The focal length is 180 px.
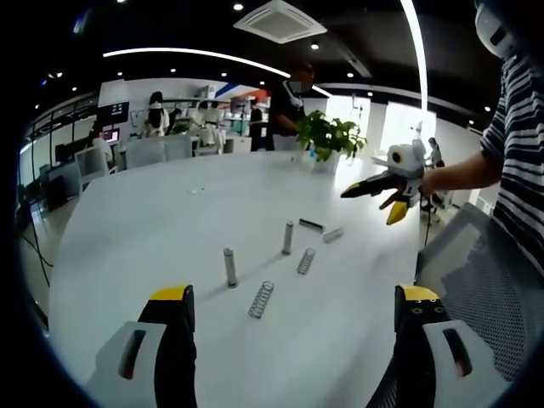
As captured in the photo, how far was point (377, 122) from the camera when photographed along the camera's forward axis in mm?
3497

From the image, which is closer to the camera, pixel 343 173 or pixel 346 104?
pixel 343 173

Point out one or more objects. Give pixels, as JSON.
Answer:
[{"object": "striped sleeve", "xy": [494, 141]}]

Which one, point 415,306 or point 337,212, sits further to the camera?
point 337,212

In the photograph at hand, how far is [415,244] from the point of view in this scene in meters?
0.358

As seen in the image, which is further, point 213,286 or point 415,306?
point 213,286

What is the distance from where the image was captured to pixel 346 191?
37.7 cm

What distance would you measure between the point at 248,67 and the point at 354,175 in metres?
4.835

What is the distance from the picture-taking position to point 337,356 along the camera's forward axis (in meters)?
0.138

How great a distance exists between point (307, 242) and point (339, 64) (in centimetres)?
435.4

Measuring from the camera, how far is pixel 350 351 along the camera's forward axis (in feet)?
0.467

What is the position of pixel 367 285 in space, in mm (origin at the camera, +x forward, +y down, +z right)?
(241, 117, 126)

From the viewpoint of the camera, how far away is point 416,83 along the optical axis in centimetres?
223.6

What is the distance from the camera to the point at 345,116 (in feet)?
13.248

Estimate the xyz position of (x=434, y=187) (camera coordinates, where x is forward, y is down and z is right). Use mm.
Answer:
(295, -49, 328)

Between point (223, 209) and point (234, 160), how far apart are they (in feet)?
2.256

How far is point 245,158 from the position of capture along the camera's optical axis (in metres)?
1.079

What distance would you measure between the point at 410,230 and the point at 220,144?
2907 mm
